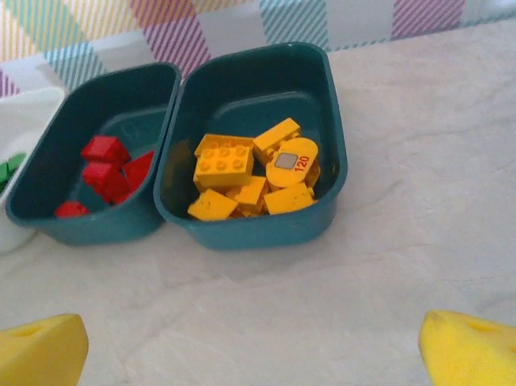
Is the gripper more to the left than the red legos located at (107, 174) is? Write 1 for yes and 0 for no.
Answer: 0
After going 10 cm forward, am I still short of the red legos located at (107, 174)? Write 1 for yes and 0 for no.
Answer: 1
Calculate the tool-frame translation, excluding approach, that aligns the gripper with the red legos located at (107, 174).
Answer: left by 14.8 cm and down by 5.2 cm
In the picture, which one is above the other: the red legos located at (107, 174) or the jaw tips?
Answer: the red legos located at (107, 174)
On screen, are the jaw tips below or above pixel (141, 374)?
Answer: above
